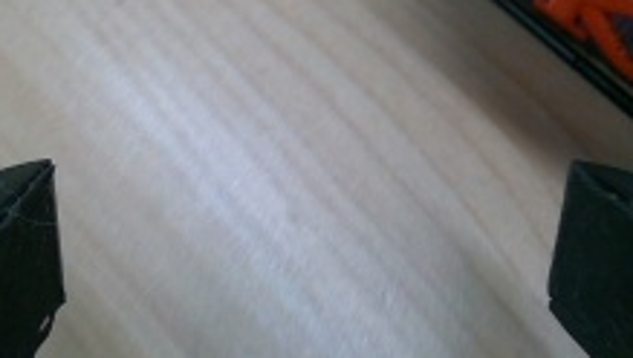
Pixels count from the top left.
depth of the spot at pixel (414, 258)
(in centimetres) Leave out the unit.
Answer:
12.7
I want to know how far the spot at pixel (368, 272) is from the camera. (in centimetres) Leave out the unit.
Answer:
12.6
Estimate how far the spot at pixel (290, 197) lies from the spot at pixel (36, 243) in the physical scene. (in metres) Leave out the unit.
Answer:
0.059
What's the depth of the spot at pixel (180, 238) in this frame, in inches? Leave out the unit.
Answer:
5.0
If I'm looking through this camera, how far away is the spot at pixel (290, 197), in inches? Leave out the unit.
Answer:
5.2
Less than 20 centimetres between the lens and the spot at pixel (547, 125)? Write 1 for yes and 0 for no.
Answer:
1
